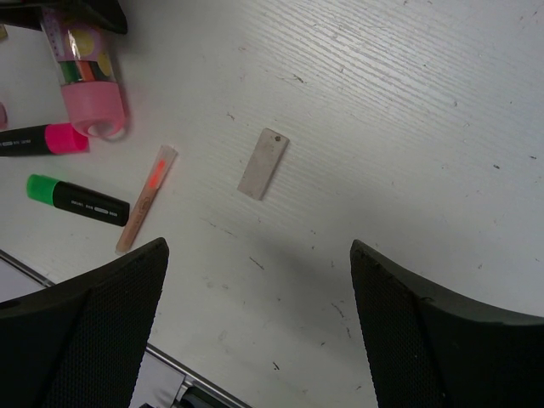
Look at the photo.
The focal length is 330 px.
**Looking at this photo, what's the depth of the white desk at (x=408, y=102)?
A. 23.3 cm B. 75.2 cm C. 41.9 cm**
A

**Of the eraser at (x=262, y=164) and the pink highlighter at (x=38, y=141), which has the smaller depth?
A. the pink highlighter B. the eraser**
B

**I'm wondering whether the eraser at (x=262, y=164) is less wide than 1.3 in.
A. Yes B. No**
A

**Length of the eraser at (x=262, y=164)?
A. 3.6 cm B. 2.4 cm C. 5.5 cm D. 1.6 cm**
C

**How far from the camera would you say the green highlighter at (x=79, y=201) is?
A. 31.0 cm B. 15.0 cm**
A

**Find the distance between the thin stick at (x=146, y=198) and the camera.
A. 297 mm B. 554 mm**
A

